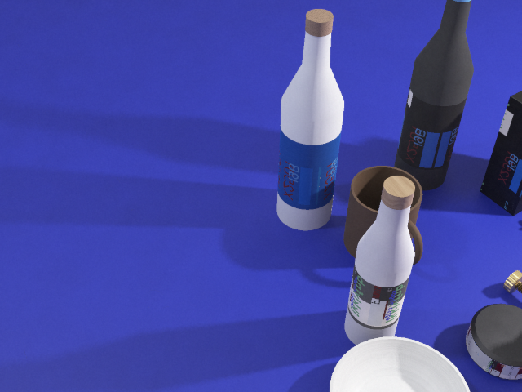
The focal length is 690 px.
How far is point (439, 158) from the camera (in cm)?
95.4
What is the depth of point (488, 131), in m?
1.09
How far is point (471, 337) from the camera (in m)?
0.78
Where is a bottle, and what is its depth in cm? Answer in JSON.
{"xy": [382, 266], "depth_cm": 70.1}
